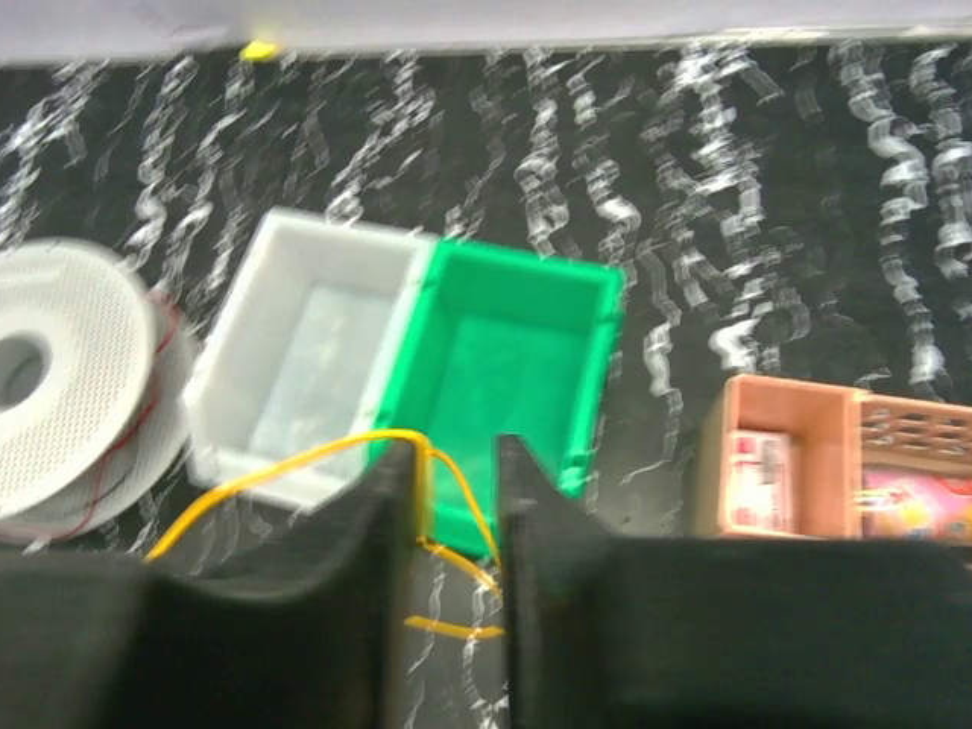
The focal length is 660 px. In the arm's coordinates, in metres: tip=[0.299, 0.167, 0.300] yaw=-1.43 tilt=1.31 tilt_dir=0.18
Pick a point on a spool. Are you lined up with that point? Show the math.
Spool: pixel (22, 429)
Where the gripper would land if lowered straight down: (532, 590)
Offset right in the picture ≈ -0.313 m
Offset up in the picture ≈ 0.095 m
Picture right, in the arm's axes = (cos(yaw), sin(yaw)) = (cos(-1.43), sin(-1.43)) = (0.140, -0.990)
Picture up, in the arm's axes = (-sin(yaw), cos(yaw)) = (0.990, 0.140)
Move = offset right * picture right + offset up * picture up = -0.313 * (0.140, -0.990) + 0.095 * (0.990, 0.140) = (0.050, 0.323) m
Goal = tip + move = (0.299, 0.167) + (0.050, 0.323) = (0.349, 0.490) m
Distance to move = sqrt(0.050^2 + 0.323^2) = 0.327 m
Lined up (within 0.02 m)? 0.327 >= 0.02, so no
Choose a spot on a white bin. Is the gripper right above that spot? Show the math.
White bin: pixel (289, 378)
Where the gripper would land if lowered straight down: (532, 590)
Offset right in the picture ≈ -0.170 m
Offset up in the picture ≈ 0.149 m
Picture right, in the arm's axes = (cos(yaw), sin(yaw)) = (cos(-1.43), sin(-1.43)) = (0.140, -0.990)
Picture up, in the arm's axes = (-sin(yaw), cos(yaw)) = (0.990, 0.140)
Move = offset right * picture right + offset up * picture up = -0.170 * (0.140, -0.990) + 0.149 * (0.990, 0.140) = (0.124, 0.189) m
Goal = tip + move = (0.299, 0.167) + (0.124, 0.189) = (0.423, 0.356) m
Distance to move = sqrt(0.124^2 + 0.189^2) = 0.226 m
Lined up (within 0.02 m)? 0.226 >= 0.02, so no
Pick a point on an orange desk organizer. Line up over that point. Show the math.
Orange desk organizer: pixel (852, 429)
Where the gripper would land if lowered straight down: (532, 590)
Offset right in the picture ≈ 0.174 m
Offset up in the picture ≈ 0.066 m
Picture right, in the arm's axes = (cos(yaw), sin(yaw)) = (cos(-1.43), sin(-1.43)) = (0.140, -0.990)
Picture up, in the arm's axes = (-sin(yaw), cos(yaw)) = (0.990, 0.140)
Move = offset right * picture right + offset up * picture up = 0.174 * (0.140, -0.990) + 0.066 * (0.990, 0.140) = (0.090, -0.163) m
Goal = tip + move = (0.299, 0.167) + (0.090, -0.163) = (0.389, 0.004) m
Distance to move = sqrt(0.090^2 + (-0.163)^2) = 0.186 m
Lined up already (within 0.02 m)? 0.186 >= 0.02, so no
